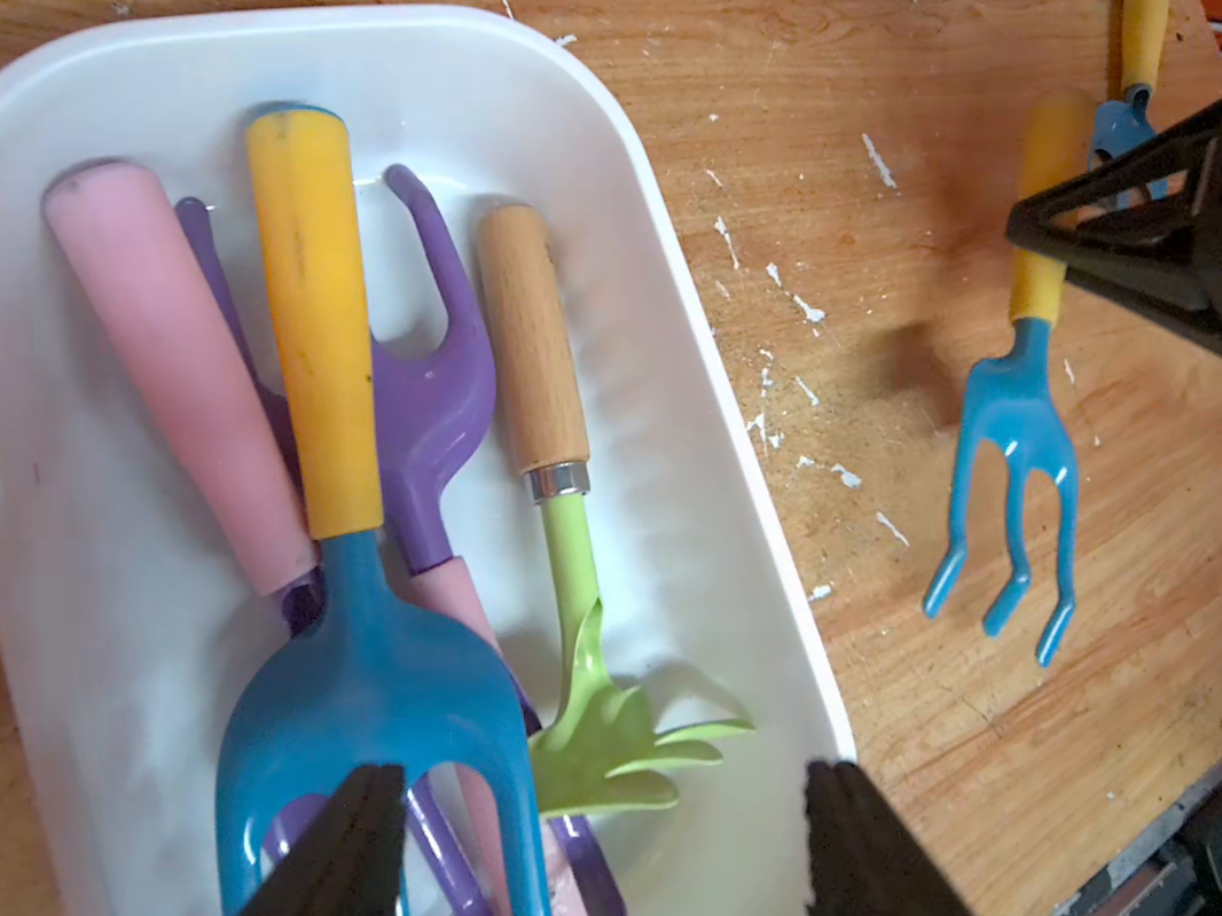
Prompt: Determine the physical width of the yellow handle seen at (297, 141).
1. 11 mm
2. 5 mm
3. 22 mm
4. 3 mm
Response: 3. 22 mm

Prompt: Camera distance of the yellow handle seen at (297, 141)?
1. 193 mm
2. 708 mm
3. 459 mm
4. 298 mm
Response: 1. 193 mm

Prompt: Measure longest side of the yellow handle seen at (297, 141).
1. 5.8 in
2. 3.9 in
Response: 2. 3.9 in

